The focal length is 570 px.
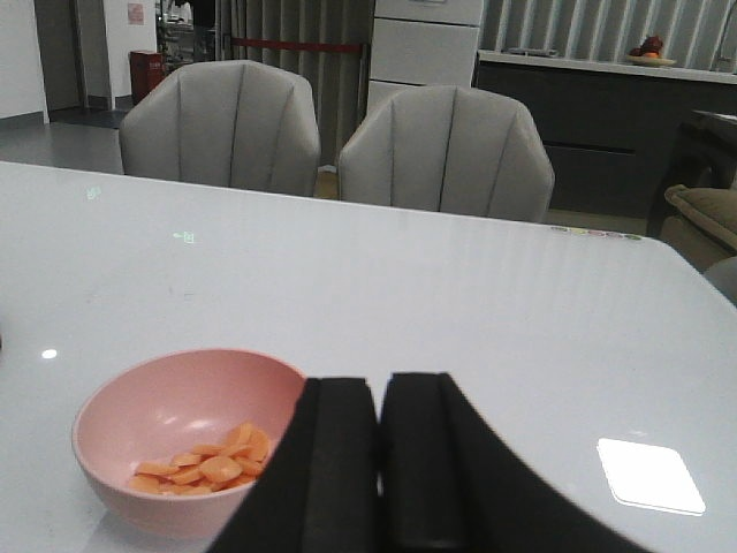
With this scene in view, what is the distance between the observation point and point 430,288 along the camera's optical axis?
2.110ft

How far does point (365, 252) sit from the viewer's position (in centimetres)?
72.6

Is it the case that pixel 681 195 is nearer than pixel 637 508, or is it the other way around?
pixel 637 508

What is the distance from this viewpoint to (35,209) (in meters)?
0.775

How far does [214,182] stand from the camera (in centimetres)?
140.9

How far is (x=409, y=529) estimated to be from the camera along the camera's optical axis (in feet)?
0.258

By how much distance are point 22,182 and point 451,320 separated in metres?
0.705

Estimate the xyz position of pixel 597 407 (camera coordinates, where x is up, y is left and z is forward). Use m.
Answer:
(-0.117, -0.188, 0.463)

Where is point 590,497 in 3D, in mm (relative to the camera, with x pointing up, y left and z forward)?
(-151, -146, 371)

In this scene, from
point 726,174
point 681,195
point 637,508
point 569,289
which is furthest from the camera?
point 726,174

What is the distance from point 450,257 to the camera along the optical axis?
736 mm

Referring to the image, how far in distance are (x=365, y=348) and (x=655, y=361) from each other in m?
0.275

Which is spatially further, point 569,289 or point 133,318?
point 569,289

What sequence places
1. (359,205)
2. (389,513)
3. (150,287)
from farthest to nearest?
(359,205), (150,287), (389,513)

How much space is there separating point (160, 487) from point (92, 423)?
5.4 centimetres

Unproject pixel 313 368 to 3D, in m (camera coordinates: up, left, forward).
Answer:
(-0.089, 0.044, 0.479)

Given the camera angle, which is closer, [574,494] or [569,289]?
[574,494]

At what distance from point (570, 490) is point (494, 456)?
0.332 m

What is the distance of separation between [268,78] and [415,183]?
436 mm

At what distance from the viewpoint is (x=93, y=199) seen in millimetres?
830

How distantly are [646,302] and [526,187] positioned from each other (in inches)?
22.61

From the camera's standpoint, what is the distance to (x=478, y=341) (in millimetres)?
543

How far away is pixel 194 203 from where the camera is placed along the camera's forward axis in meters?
0.856
